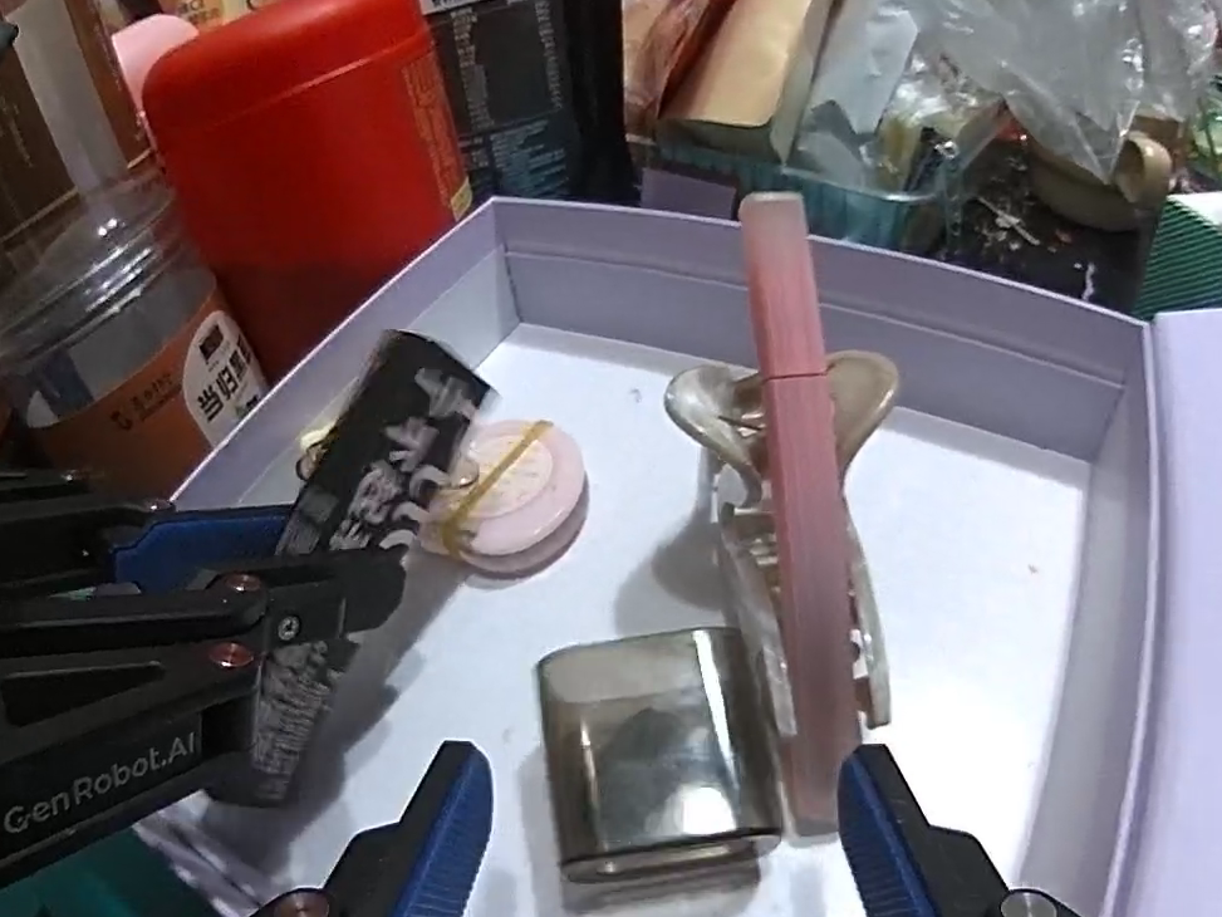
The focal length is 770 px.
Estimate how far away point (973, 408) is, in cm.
22.8
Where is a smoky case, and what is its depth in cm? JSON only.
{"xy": [663, 765], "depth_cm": 14.2}
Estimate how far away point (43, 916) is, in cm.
14.8
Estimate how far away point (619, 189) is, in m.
0.328
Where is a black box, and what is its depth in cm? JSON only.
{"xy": [381, 501], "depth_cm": 16.5}
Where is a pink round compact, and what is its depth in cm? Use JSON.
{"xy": [519, 489], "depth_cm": 21.6}
